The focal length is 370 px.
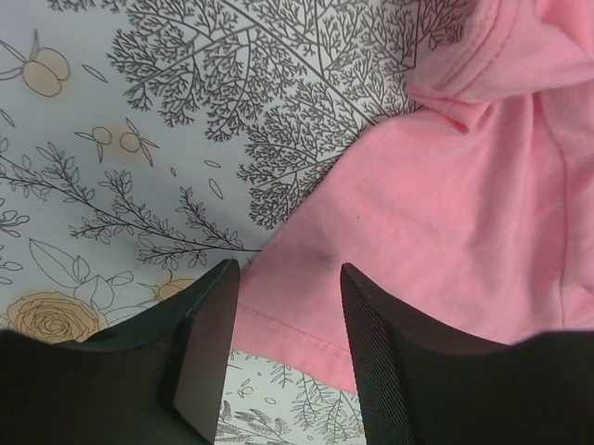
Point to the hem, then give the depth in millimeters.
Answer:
[301, 349], 182 millimeters

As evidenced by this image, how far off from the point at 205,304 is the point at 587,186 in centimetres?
16.6

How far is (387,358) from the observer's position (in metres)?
0.075

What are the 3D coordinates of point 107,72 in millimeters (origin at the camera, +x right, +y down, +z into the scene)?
(-57, -48, 112)

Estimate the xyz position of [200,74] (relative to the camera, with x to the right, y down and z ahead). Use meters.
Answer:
(-0.029, -0.048, 0.116)

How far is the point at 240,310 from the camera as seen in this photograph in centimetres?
16.6

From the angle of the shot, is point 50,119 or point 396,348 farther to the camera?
point 50,119

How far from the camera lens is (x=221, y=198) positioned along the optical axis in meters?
0.138

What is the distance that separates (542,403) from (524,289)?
0.587 feet

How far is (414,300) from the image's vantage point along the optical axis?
17.7cm

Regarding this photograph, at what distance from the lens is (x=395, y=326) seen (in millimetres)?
80

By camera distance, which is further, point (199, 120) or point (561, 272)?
point (561, 272)

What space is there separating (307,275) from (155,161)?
7.8 cm

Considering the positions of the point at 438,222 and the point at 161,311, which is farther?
the point at 438,222

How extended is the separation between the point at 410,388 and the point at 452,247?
117 millimetres

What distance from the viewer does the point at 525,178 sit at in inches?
5.97

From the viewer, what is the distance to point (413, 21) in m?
0.117

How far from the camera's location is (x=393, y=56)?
0.121 meters
